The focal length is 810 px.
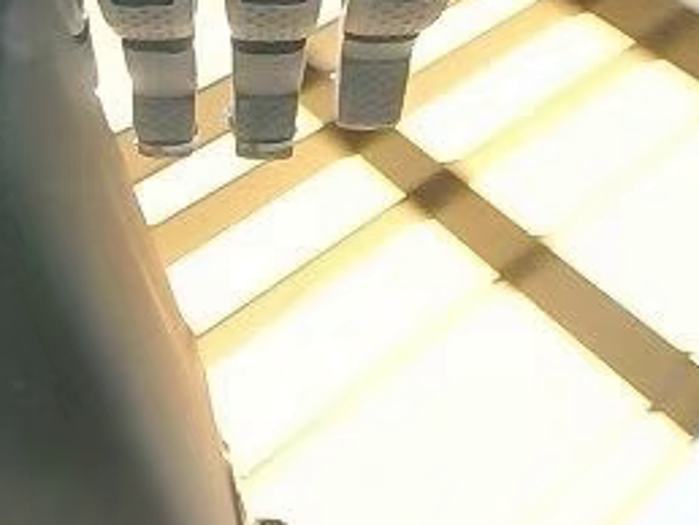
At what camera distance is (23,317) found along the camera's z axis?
0.05 metres

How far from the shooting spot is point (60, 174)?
0.168 feet

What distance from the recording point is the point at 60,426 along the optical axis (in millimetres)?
58

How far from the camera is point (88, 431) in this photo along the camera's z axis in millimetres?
59

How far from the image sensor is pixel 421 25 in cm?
16.1

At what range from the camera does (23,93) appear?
0.156 feet

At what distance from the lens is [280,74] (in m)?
0.17

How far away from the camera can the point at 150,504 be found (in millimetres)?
66

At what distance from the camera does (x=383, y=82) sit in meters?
0.18
